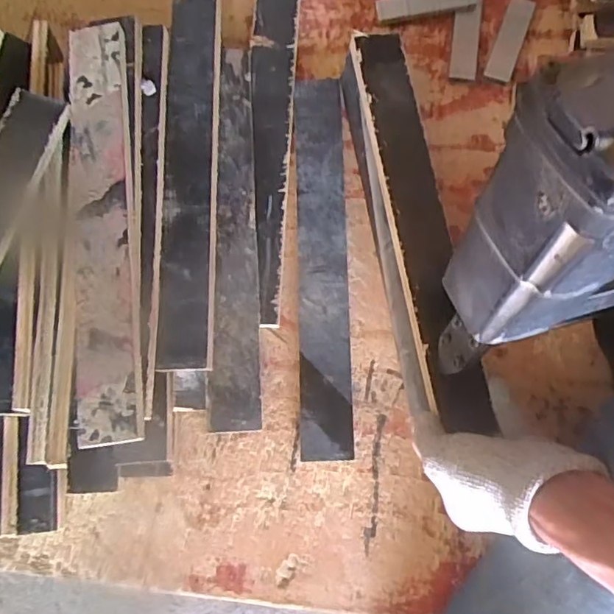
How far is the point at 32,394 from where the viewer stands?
431mm

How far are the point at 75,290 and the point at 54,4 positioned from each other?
0.36 metres

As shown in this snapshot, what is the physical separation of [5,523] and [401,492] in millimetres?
334

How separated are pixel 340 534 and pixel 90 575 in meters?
0.22

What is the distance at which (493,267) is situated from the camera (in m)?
0.28

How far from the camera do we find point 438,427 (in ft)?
1.35

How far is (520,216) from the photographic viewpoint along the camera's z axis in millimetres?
249

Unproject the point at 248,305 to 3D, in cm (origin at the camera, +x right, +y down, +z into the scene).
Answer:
(-5.2, -0.1, 47.6)

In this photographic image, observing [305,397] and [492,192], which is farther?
[305,397]

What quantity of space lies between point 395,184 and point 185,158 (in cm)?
18.8

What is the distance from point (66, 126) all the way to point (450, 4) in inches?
15.95

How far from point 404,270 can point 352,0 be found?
12.79 inches

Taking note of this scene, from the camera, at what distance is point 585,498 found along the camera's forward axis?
0.31 meters

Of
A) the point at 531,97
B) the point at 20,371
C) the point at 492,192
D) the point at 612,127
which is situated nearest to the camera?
the point at 612,127

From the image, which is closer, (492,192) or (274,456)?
(492,192)

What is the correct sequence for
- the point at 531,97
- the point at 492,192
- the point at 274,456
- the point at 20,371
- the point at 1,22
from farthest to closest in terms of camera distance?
the point at 1,22 > the point at 274,456 > the point at 20,371 > the point at 492,192 > the point at 531,97

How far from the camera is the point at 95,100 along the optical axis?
0.46 metres

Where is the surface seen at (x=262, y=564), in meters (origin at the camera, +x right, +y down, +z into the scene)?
(-0.038, 0.222, 0.462)

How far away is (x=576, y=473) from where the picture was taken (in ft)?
1.06

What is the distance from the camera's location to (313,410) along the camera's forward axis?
46.9cm

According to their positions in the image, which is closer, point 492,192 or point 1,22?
point 492,192

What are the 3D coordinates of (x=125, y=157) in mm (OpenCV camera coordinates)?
(-150, -124, 443)

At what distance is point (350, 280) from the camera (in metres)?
0.51
